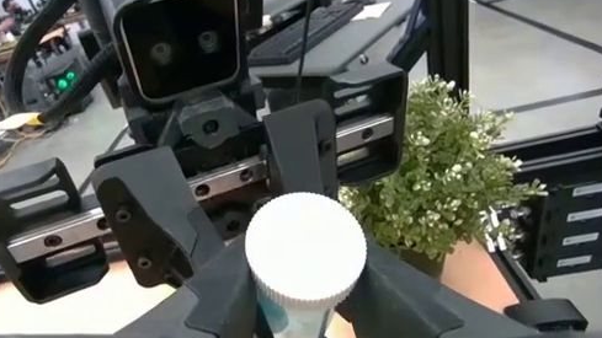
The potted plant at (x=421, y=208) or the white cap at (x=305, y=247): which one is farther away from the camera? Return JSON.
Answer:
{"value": "potted plant"}
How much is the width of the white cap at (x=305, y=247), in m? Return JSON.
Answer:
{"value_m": 0.028}
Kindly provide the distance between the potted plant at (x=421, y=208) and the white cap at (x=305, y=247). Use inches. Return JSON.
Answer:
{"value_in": 9.7}
